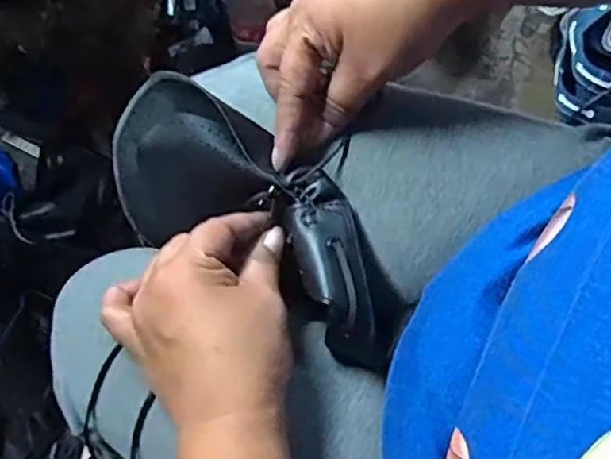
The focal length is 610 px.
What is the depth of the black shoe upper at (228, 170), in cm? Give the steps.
Endpoints: (116, 127), (411, 310)
Physical size ≈ 19.7 cm
Size in pixels = √((411 - 116)² + (310 - 127)²) = 347 px
Distance from the camera = focal length · physical size / size in pixels = 610 · 19.7 / 347 = 34.6 cm
